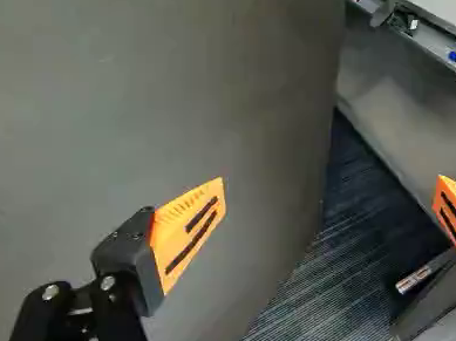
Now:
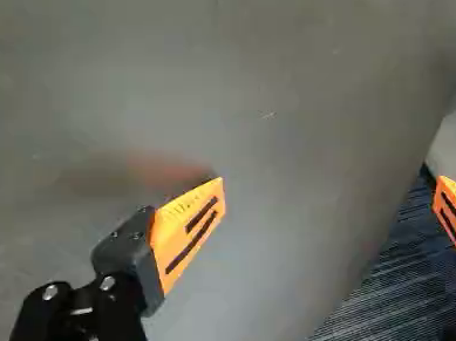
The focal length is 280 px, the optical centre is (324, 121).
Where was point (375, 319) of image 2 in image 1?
[325, 277]
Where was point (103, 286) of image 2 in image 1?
on the gripper
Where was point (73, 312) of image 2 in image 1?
on the gripper
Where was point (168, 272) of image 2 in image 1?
on the gripper
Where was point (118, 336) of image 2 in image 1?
on the gripper
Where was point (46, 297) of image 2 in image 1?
on the gripper
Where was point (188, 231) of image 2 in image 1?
on the gripper
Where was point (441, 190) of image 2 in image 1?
on the gripper
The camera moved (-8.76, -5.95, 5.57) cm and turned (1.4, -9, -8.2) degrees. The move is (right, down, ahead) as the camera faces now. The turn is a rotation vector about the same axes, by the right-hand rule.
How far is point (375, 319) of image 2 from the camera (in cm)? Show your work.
In image 1: (325, 277)
Lens distortion: small
With the camera's turn undone = (325, 277) rotated by (-1.4, 9, 8.2) degrees = (346, 289)
Shift in y = 289 - 319 = -30 px
Pixels from centre = 289 - 121 = 168 px
Depth = (focal length · move down - pixels from centre · move ahead) / shift = (280 · (-5.95) - 168 · 5.57) / (-30) = (-1666 - 935.76) / (-30) = -2601.76 / (-30) = 86.7 cm
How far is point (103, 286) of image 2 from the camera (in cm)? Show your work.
In image 1: it moves with the camera, so can't triangulate
Depth ≈ 9.9 cm
